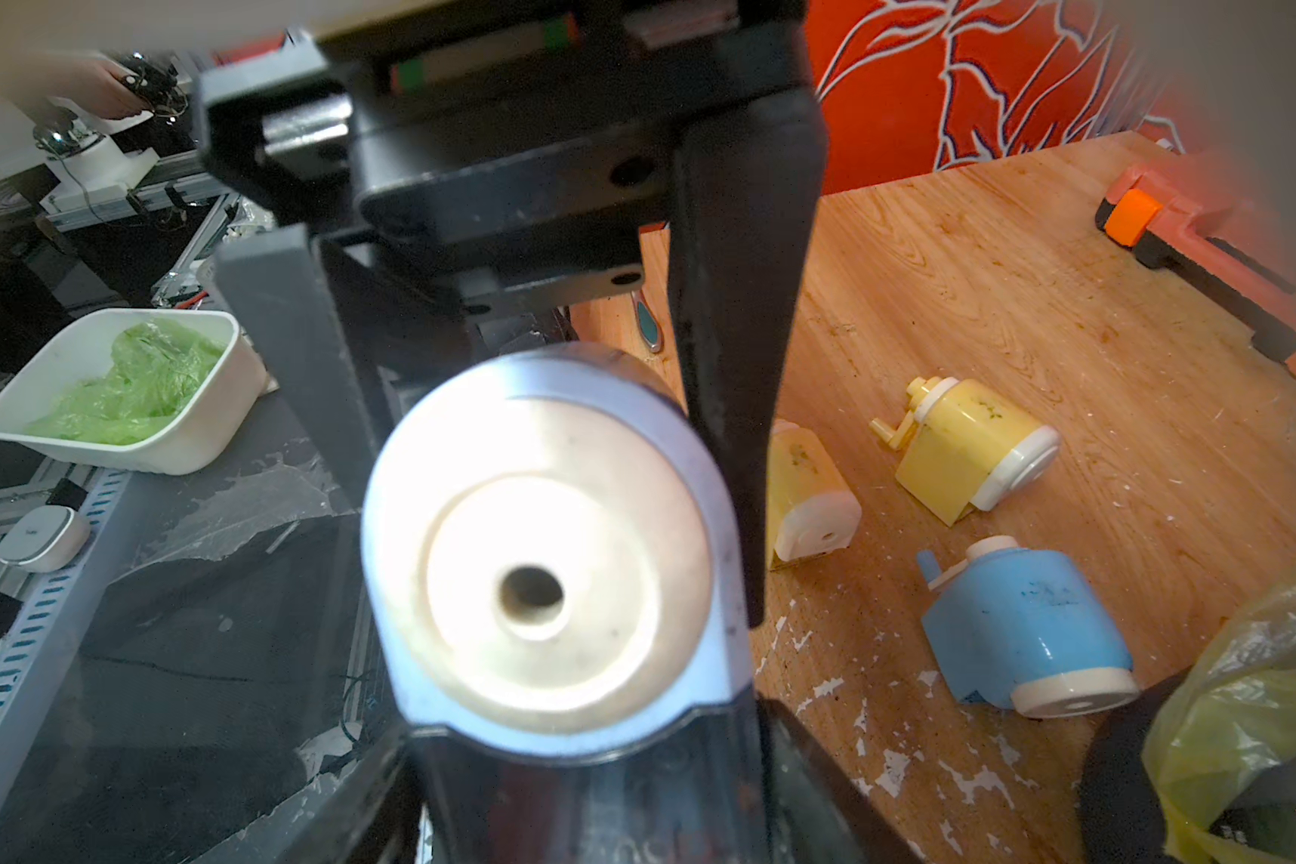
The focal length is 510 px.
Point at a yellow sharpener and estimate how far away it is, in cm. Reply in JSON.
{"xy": [979, 448], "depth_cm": 31.4}
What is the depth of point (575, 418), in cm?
6.3
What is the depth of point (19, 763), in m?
0.359
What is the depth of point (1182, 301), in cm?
45.2
